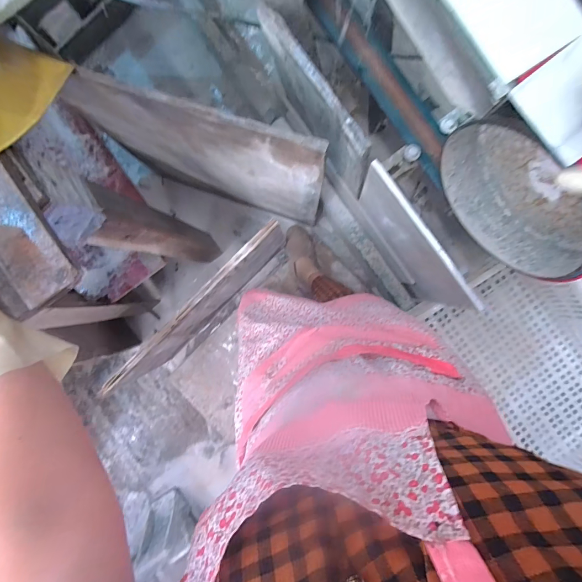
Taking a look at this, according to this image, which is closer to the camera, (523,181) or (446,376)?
(446,376)

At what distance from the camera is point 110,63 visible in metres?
1.178

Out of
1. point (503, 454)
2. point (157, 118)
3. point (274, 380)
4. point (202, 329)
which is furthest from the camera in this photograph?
point (202, 329)

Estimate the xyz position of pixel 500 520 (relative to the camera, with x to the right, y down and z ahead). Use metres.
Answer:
(0.103, 0.113, 0.164)

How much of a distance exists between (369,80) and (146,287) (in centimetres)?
92.1

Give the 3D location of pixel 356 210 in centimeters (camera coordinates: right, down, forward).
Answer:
(17.2, -21.3, 87.8)

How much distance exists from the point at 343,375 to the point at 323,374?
0.102 feet

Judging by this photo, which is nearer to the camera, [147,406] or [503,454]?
[503,454]

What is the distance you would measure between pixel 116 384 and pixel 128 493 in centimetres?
67.0

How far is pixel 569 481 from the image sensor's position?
18.1 cm

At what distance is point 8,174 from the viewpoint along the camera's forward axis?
375mm

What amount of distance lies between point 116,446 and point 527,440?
1292 mm

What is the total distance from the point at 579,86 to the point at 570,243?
0.965ft

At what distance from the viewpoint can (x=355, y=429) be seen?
0.788 ft

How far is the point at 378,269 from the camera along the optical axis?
93.7 cm

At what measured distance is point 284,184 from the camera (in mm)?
754

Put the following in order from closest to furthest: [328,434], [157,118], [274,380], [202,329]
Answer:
[328,434] < [274,380] < [157,118] < [202,329]

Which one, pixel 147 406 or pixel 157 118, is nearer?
pixel 157 118

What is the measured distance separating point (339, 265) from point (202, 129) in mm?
633

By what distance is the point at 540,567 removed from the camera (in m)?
0.144

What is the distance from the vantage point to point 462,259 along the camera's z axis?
1.116 metres

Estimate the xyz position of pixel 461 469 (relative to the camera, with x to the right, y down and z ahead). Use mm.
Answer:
(99, 103, 193)

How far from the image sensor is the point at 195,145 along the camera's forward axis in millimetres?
710
